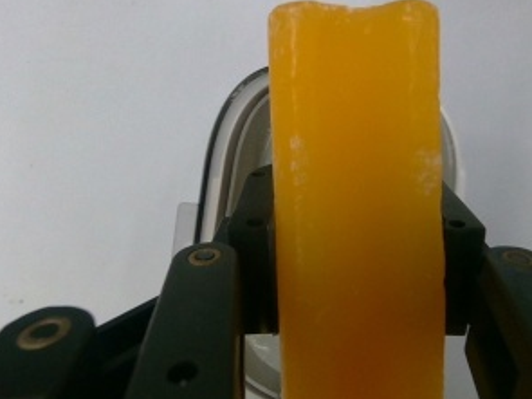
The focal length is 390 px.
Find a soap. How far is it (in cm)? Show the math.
Position in the image: (352, 56)
Edge pixels: (274, 214), (438, 210)
Apparent size = √((438 − 274)² + (214 − 210)²) = 164 px
True size ≈ 3.2 cm
Distance = focal length × true size / apparent size = 390 × 3.2 / 164 = 7.6 cm
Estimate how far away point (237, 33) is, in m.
0.19
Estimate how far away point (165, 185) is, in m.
0.19
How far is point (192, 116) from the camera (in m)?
0.19
